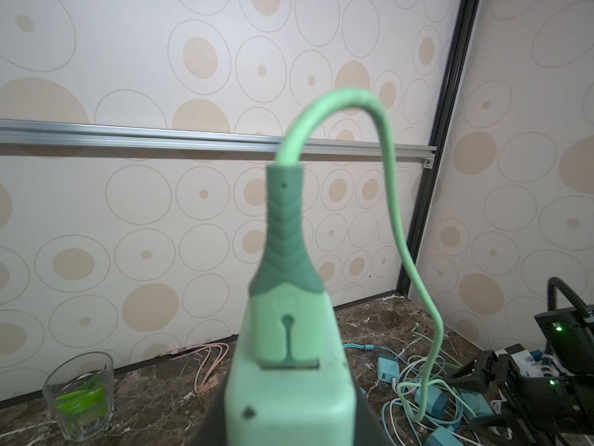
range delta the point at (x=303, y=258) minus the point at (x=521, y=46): -52.4 centimetres
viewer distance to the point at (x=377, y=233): 77.6 centimetres
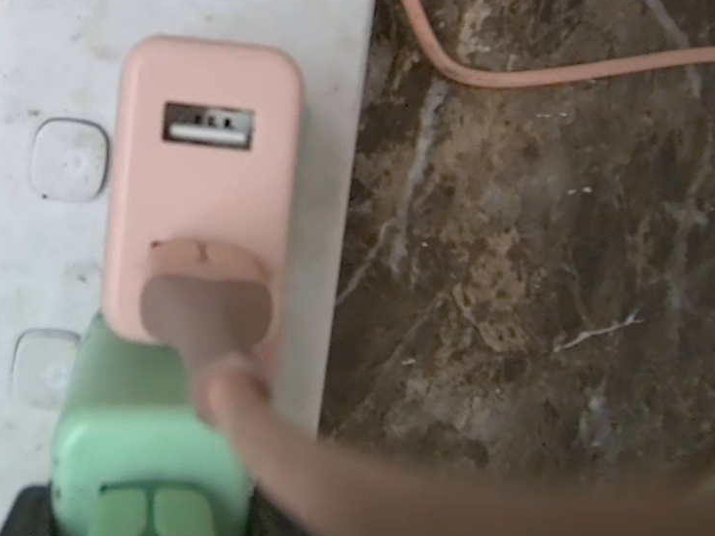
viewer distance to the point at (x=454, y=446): 20.2 centimetres
